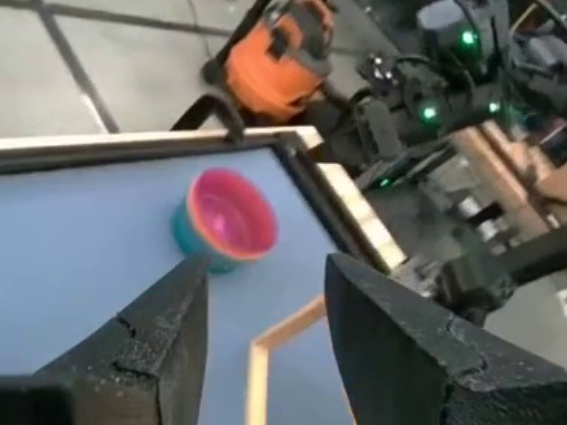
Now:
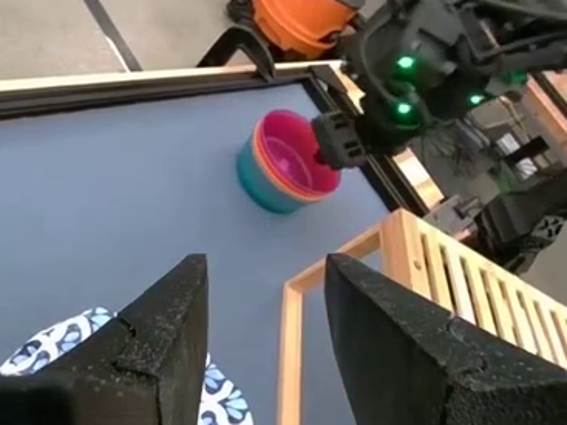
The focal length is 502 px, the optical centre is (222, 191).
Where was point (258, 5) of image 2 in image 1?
[231, 70]
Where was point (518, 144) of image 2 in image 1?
[479, 207]
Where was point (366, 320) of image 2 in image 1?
on the gripper
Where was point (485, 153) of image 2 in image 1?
[448, 215]
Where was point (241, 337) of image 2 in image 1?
[206, 396]
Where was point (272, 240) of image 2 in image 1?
[238, 299]
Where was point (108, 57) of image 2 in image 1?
[86, 119]
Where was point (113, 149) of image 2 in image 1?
[86, 208]
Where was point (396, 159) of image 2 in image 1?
[359, 222]
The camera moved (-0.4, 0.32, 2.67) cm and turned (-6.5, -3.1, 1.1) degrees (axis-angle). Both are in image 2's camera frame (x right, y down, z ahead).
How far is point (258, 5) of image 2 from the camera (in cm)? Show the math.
Same point in image 1: (231, 70)
Lens distortion: small
Without the rotation = (231, 70) rotated by (6.5, 3.1, -1.1) degrees = (256, 7)
Shift in x = 256 - 258 = -2 px, too small to triangulate
Depth ≈ 258.5 cm
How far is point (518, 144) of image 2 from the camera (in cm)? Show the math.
Same point in image 1: (479, 207)
Lens distortion: small
Without the rotation = (479, 207) rotated by (6.5, 3.1, -1.1) degrees = (515, 144)
Shift in x = 515 - 518 = -3 px, too small to triangulate
Depth ≈ 316.4 cm
